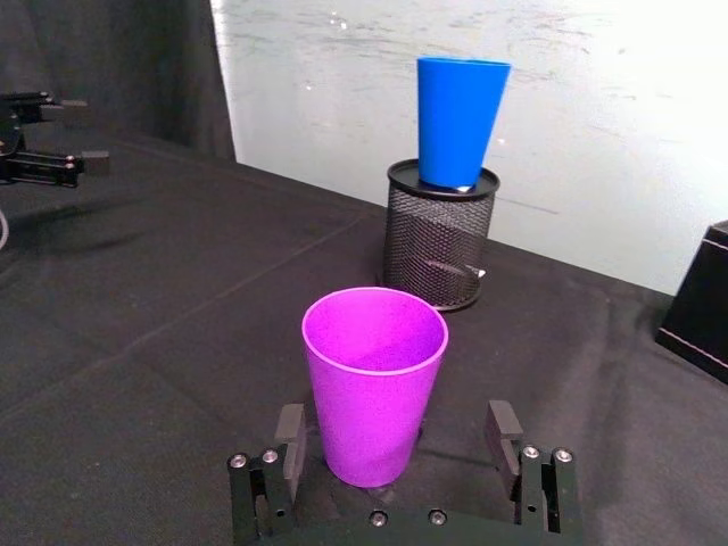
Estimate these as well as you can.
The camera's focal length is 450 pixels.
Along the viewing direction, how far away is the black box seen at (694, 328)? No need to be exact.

31 cm.

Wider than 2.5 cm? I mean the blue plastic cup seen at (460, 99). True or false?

True.

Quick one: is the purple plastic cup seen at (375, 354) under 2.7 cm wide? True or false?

False.

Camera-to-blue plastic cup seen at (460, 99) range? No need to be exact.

29 cm.

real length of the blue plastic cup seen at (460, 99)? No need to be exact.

8 cm.

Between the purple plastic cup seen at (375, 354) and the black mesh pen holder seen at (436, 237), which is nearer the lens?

The purple plastic cup.

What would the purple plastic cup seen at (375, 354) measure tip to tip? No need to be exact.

9 cm.

